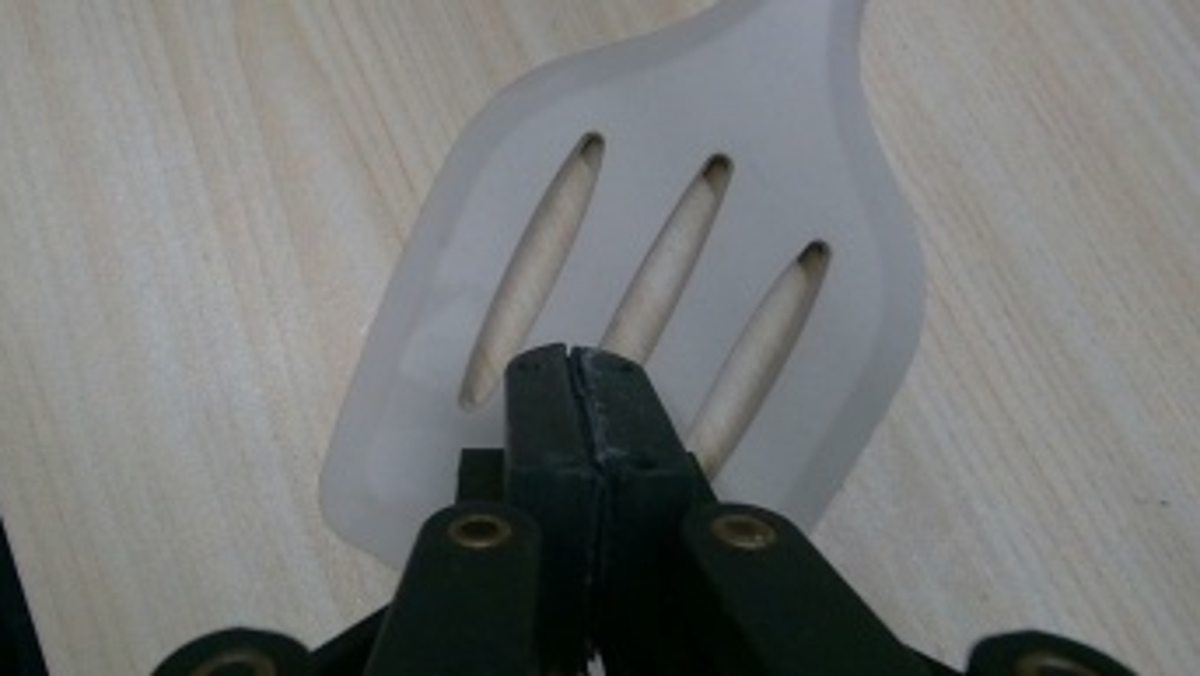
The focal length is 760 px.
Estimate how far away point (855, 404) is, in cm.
11.6
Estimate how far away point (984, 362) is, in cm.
11.7
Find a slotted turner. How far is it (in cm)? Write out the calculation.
Pixel: (697, 127)
Edge pixels: (398, 275), (909, 223)
Apparent span = sqrt((909 - 398)**2 + (275 - 223)**2) = 514 px
Actual span ~ 8.3 cm
Distance from the camera = focal length * actual span / apparent span = 760 * 8.3 / 514 = 12.3 cm
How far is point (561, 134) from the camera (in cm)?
12.7
